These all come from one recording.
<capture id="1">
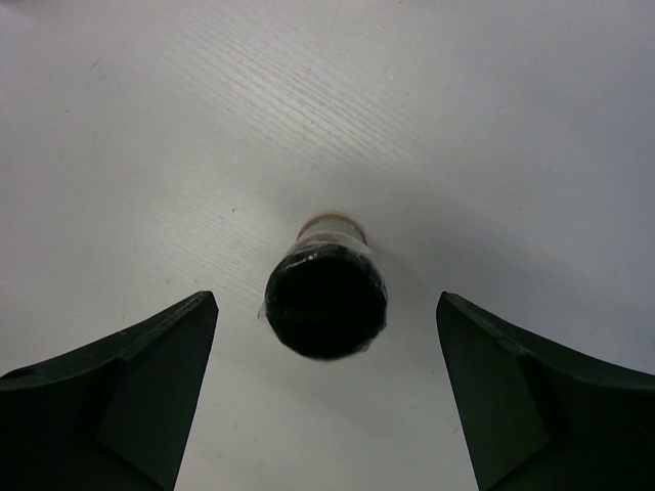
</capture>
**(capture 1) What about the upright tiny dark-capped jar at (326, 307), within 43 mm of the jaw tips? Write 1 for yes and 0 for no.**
1

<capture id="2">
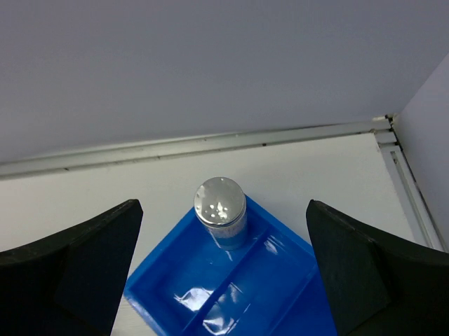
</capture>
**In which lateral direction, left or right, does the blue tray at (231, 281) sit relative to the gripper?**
right

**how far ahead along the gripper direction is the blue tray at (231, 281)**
approximately 57 mm

